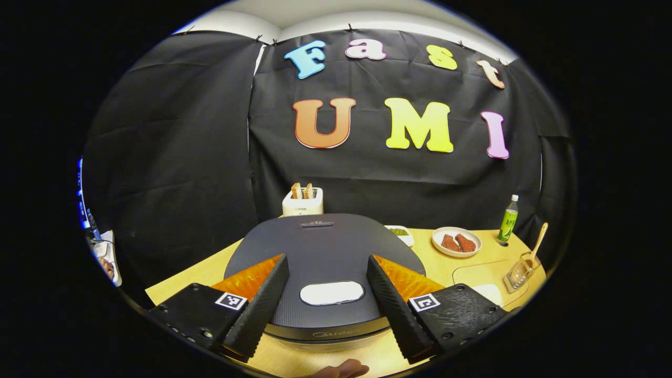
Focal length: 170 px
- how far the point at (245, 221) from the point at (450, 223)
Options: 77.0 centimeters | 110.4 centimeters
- 110.4 centimeters
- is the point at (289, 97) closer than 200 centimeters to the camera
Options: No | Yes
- Yes
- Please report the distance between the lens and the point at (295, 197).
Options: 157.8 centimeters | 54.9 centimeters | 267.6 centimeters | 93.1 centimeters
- 54.9 centimeters
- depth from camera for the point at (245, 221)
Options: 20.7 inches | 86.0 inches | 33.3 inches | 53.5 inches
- 33.3 inches
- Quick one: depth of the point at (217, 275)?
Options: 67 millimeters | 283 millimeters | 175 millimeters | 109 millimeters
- 283 millimeters
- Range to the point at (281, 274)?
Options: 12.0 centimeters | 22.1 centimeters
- 12.0 centimeters
